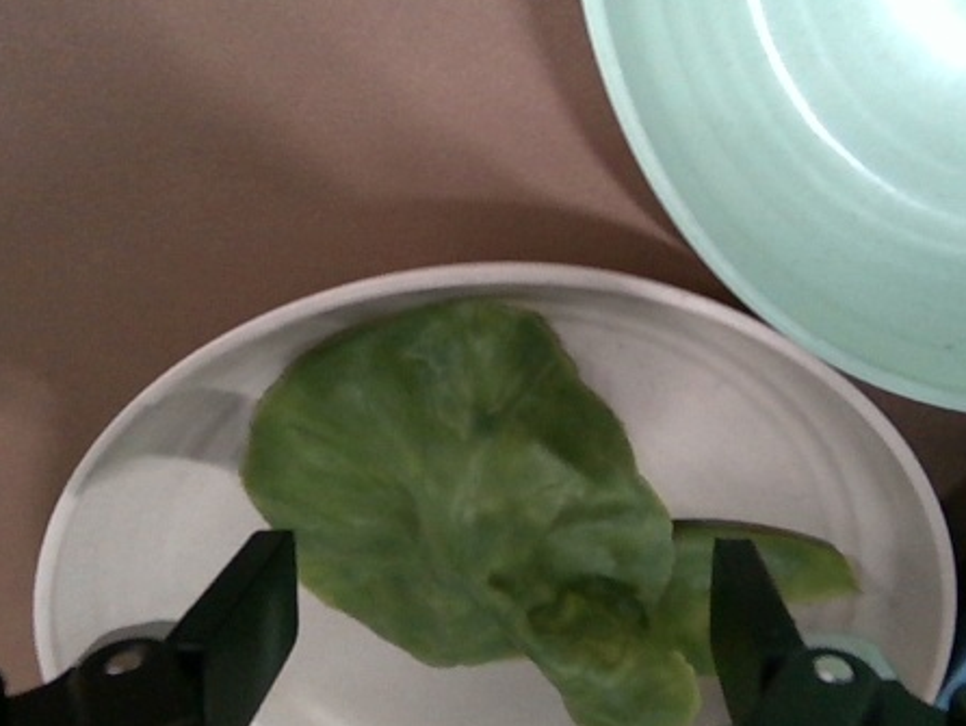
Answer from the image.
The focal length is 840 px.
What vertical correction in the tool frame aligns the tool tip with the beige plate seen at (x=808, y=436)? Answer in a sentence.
Jog 2.4 centimetres up.
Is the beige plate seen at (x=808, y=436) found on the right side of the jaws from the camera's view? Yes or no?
Yes.
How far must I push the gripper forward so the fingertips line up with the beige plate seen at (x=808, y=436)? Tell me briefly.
Approximately 2.3 centimetres.
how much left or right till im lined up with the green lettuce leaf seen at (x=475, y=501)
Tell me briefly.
Roughly 0.6 centimetres left.
